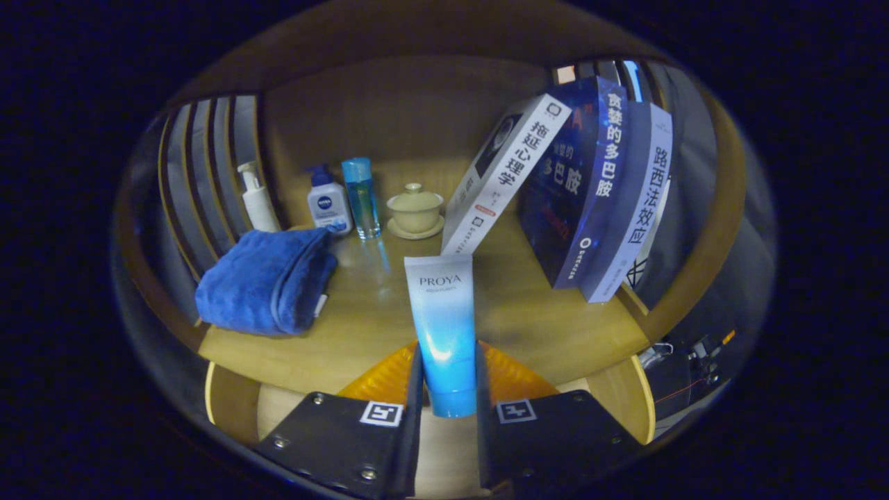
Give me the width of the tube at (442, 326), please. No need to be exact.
about 3cm
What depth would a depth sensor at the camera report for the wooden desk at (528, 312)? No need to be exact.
about 21cm
